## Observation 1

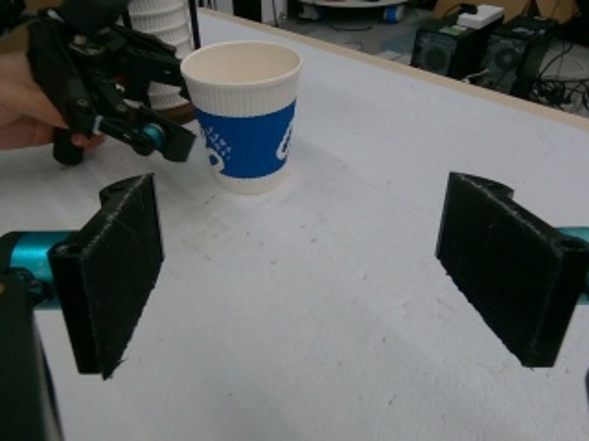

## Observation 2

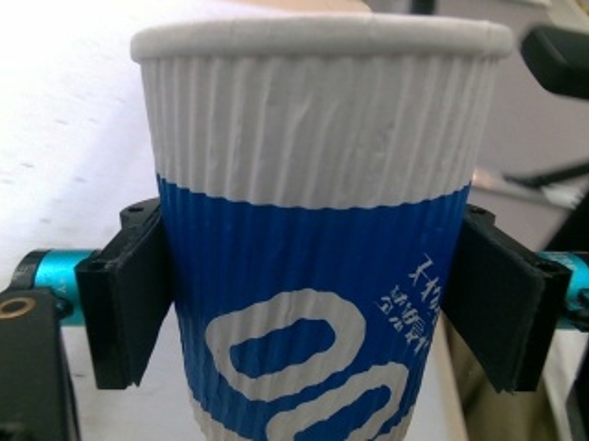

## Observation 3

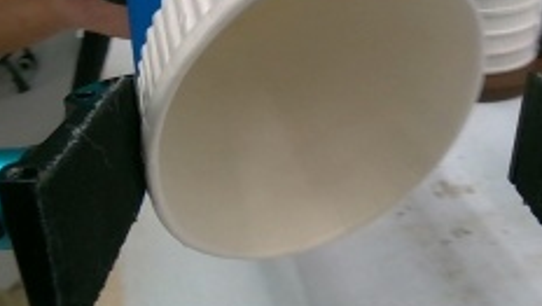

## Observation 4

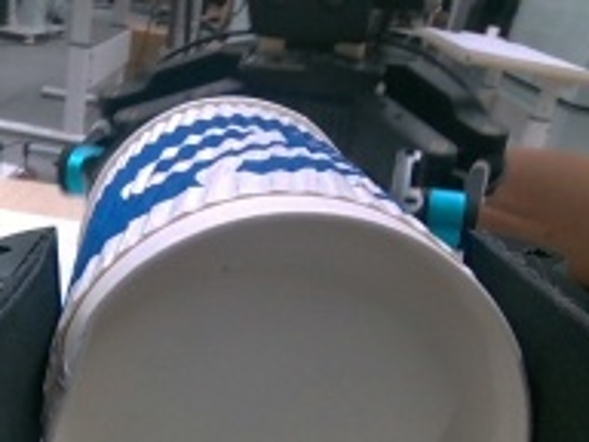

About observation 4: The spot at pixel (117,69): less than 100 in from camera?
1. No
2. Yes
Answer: 1
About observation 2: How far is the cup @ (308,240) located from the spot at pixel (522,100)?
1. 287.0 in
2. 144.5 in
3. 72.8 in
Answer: 3
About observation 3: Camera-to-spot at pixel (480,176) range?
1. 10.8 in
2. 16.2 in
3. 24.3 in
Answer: 1
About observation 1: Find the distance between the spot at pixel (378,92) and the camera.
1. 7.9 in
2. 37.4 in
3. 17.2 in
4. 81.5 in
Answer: 3
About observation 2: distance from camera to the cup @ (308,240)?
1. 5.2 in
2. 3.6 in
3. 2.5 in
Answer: 3
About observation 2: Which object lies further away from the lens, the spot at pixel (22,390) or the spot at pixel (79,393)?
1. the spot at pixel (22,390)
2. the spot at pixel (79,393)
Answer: 2
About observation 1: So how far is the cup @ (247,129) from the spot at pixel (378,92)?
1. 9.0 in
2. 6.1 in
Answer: 1
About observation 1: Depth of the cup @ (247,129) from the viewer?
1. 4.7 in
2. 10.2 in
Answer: 2
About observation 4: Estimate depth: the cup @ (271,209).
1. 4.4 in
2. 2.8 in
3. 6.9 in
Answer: 2
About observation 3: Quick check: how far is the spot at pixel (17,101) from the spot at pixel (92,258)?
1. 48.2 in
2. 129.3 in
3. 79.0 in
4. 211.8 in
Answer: 3
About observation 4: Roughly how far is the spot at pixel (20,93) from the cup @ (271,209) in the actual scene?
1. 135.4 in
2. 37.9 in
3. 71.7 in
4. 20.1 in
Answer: 1
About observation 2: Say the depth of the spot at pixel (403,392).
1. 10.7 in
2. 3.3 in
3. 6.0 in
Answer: 2
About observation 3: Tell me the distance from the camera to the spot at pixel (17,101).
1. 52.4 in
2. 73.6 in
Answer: 2
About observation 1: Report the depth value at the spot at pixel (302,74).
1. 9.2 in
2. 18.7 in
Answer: 2
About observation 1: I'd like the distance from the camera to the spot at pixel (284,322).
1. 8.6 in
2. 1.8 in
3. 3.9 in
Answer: 1
